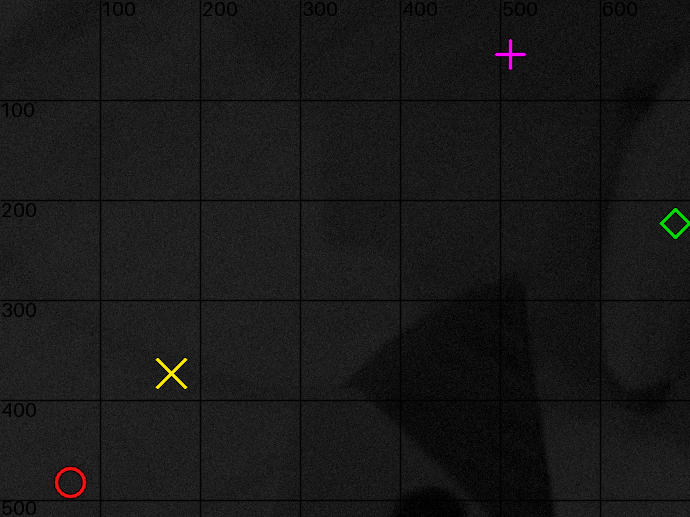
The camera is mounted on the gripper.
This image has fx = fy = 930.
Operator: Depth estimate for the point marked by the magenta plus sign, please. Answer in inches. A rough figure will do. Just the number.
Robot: 9
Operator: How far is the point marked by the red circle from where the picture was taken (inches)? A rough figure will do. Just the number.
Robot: 11
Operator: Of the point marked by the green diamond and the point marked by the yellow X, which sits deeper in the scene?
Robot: point marked by the yellow X
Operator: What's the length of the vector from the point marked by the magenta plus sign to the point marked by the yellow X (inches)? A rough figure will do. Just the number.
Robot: 5
